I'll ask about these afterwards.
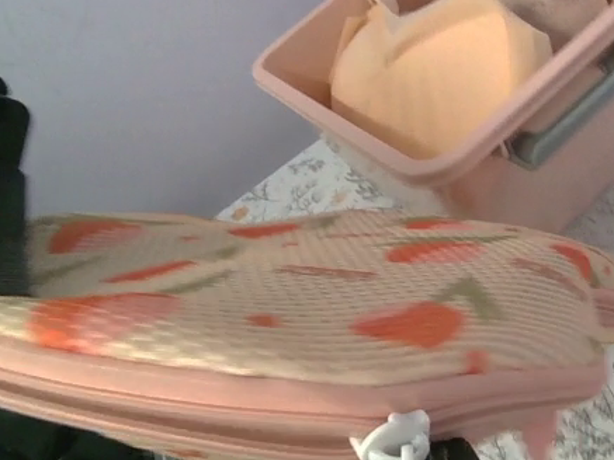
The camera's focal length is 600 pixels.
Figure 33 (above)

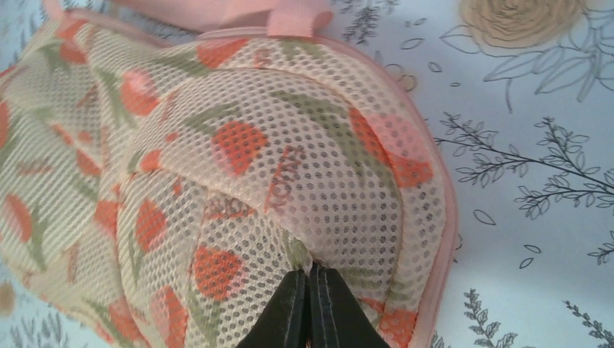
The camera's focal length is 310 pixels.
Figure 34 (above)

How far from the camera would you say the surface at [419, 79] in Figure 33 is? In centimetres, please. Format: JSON {"result_cm": 41.4}
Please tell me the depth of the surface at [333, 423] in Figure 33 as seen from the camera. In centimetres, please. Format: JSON {"result_cm": 8.8}
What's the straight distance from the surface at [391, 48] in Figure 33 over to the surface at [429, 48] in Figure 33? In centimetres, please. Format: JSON {"result_cm": 4.2}
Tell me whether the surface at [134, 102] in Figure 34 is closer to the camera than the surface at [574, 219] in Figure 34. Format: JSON {"result": false}
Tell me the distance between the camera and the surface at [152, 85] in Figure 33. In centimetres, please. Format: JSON {"result_cm": 68.8}
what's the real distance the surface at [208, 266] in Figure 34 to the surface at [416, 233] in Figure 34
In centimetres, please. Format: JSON {"result_cm": 6.8}
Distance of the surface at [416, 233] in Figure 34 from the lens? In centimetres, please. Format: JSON {"result_cm": 9.6}
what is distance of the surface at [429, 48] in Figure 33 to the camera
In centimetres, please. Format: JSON {"result_cm": 40.8}
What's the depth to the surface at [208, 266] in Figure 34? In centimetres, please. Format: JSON {"result_cm": 10.3}
